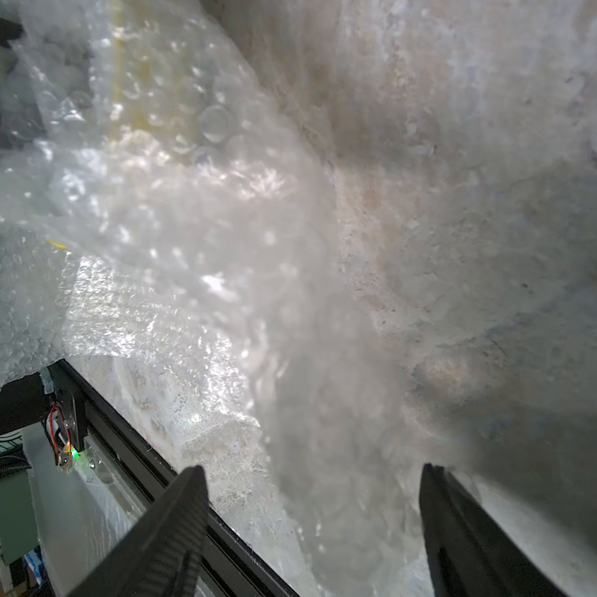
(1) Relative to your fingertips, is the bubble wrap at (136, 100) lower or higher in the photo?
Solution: Higher.
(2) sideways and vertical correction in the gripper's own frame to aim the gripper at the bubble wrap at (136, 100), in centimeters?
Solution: Left 4.9 centimeters / up 9.2 centimeters.
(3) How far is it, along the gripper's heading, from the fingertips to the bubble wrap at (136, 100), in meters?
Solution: Approx. 0.048 meters.
